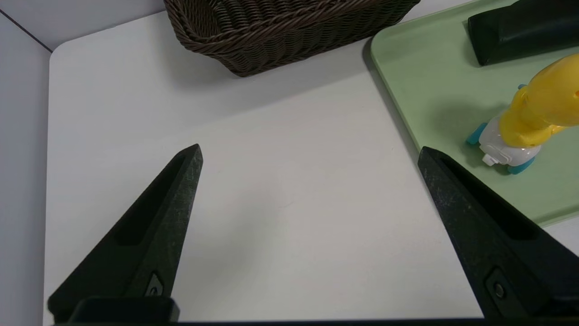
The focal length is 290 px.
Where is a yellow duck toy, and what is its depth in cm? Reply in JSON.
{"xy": [541, 112], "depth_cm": 22.6}
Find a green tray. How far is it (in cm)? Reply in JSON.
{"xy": [449, 93], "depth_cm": 33.4}
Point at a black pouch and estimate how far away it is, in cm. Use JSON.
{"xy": [527, 28], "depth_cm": 30.8}
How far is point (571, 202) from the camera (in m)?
0.278
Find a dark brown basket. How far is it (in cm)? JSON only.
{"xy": [258, 34], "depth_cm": 27.5}
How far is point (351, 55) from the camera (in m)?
0.370
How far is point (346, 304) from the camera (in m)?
0.271
